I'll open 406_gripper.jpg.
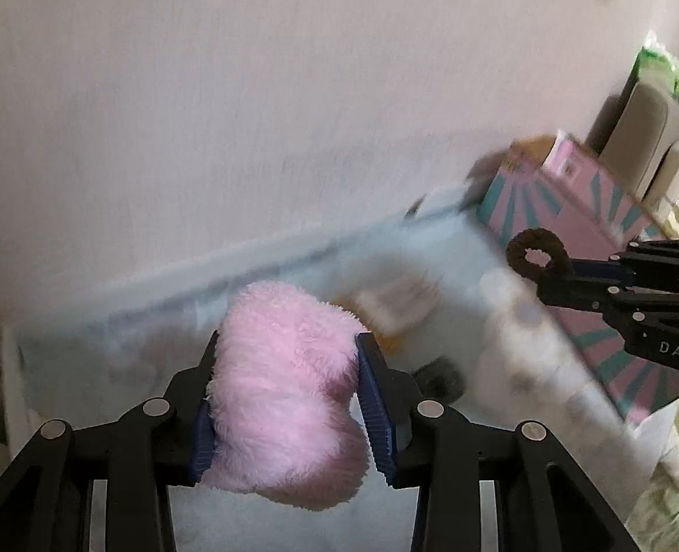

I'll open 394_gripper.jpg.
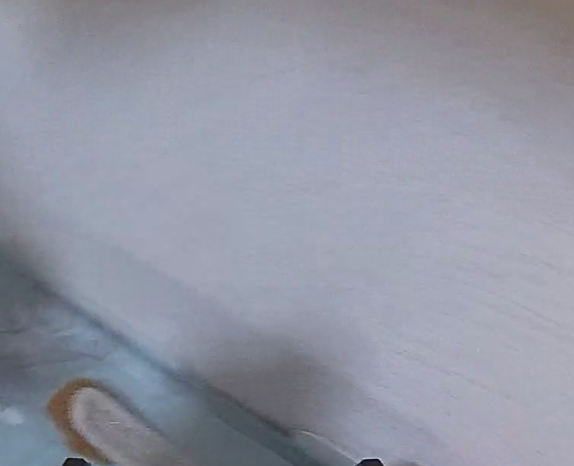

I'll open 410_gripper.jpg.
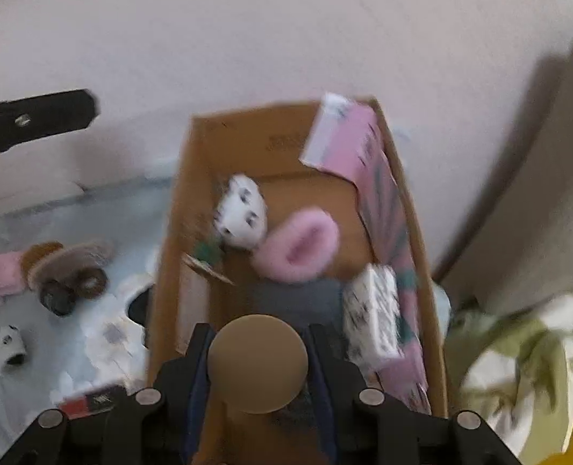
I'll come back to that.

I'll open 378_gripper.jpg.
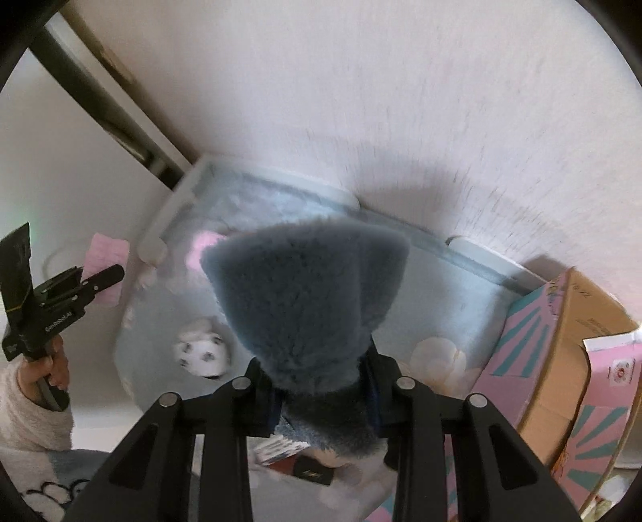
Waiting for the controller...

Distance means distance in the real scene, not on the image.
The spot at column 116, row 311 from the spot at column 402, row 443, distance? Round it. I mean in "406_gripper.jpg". 26 centimetres
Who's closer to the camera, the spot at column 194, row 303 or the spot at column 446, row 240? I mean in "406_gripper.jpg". the spot at column 194, row 303
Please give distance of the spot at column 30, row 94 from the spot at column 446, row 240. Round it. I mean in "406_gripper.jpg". 37 centimetres
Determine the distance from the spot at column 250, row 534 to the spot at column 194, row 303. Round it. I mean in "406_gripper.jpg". 18 centimetres
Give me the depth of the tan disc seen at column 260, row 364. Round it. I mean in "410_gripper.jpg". 9 centimetres
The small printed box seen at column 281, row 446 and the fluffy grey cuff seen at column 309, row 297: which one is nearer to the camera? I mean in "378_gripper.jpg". the fluffy grey cuff
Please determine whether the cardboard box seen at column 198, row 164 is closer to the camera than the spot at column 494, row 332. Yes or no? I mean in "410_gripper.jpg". yes
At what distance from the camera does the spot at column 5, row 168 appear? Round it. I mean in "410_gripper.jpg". 32 centimetres
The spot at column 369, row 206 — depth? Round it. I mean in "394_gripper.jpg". 22 centimetres
